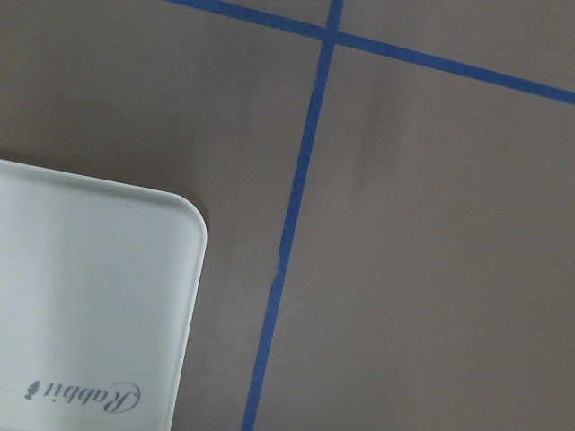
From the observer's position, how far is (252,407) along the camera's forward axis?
1.172ft

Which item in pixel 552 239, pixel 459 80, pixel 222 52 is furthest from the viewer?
pixel 552 239

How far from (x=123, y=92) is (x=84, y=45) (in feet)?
0.147

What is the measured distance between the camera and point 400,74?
34.4cm

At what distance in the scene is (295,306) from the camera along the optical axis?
0.353 metres

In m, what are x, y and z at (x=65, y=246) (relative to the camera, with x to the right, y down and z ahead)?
(-0.174, 0.025, 0.324)

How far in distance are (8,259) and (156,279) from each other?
0.113 m

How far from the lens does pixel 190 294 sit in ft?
1.108

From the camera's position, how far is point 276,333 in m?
0.354

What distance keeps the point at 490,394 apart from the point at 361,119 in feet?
0.912

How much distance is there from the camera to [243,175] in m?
0.338

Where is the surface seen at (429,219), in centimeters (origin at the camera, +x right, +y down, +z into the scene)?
(12.3, 0.5, 35.9)

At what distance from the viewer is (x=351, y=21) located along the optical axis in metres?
0.336

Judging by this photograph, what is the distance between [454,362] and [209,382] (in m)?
0.218

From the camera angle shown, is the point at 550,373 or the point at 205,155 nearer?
the point at 205,155

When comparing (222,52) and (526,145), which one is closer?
(222,52)

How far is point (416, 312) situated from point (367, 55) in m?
0.225

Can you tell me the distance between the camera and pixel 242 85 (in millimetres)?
331

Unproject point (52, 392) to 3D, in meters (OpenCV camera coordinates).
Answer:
(-0.190, 0.145, 0.333)

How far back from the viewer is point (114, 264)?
32.9 centimetres

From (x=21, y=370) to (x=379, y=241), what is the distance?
0.310m

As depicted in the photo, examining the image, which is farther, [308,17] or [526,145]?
[526,145]

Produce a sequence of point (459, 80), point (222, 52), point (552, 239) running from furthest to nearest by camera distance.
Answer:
point (552, 239) → point (459, 80) → point (222, 52)
